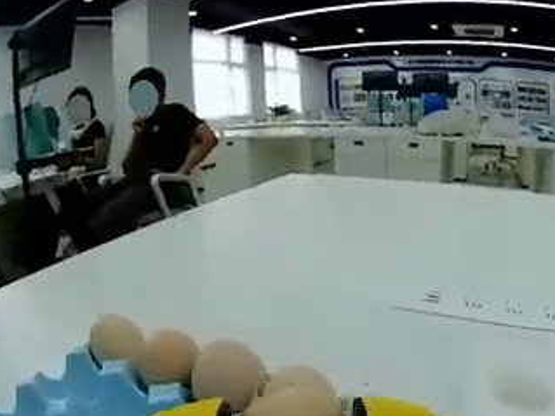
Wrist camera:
**how far away is point (272, 112) from the camera in this shot
Measure in metres. No need to be exact.**
5.9 m

**For this photo, is point (134, 150) or point (239, 251) closer to the camera?**
point (239, 251)

**how far apart point (261, 201) and point (239, 251)
Measure in metres. No need to be exact.**
0.3 m

**Give me the range from the camera to point (329, 82). Measure in metres. No need to be exact.**
6.2 m

